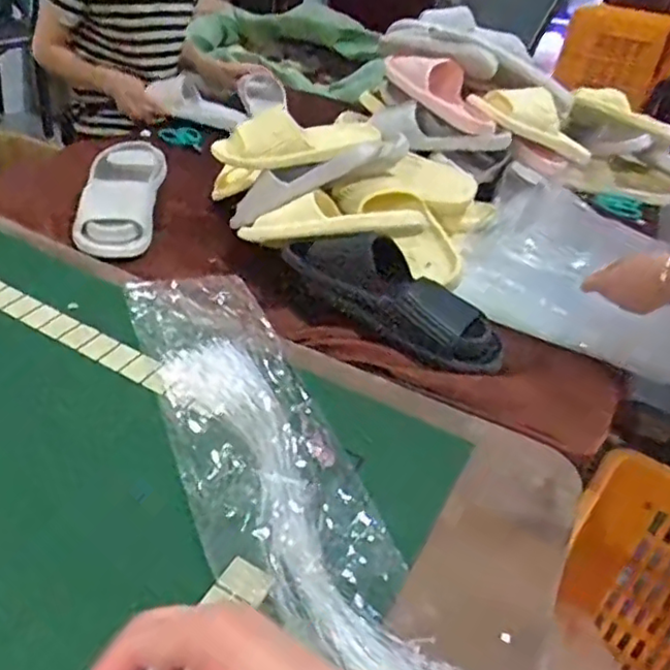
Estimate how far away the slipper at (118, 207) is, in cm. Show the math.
Opposite edges: (132, 140), (106, 260)
Actual span parallel to the image plane ≈ 18.3 cm
Span in pixels = √((132 - 106)² + (260 - 140)²) = 123 px
Focal length ≈ 660 px
Distance = focal length × actual span / span in pixels = 660 × 18.3 / 123 = 98.2 cm
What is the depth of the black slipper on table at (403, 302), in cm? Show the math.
Opposite edges: (293, 242), (496, 372)
Actual span parallel to the image plane ≈ 29.4 cm
Span in pixels = √((496 - 293)² + (372 - 242)²) = 241 px
Distance = focal length × actual span / span in pixels = 660 × 29.4 / 241 = 80.5 cm
